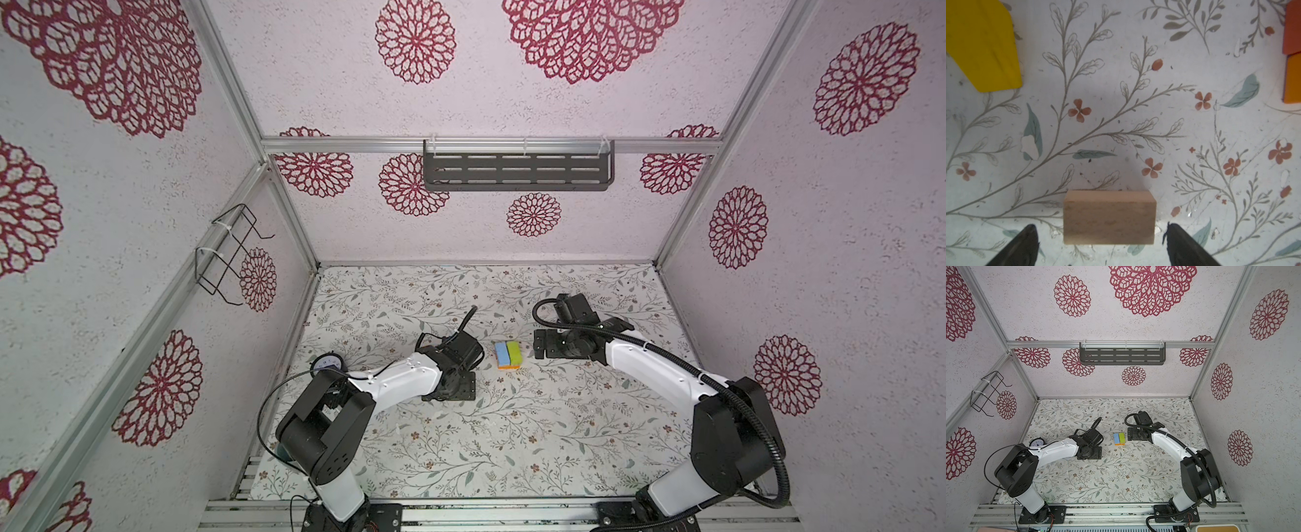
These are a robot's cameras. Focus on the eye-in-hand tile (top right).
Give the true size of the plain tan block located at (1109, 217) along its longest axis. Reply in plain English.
The longest side of the plain tan block located at (1109, 217) is approximately 0.059 meters.
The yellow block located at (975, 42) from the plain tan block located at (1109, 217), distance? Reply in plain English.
Taking depth into account, the yellow block located at (975, 42) and the plain tan block located at (1109, 217) are 0.117 meters apart.
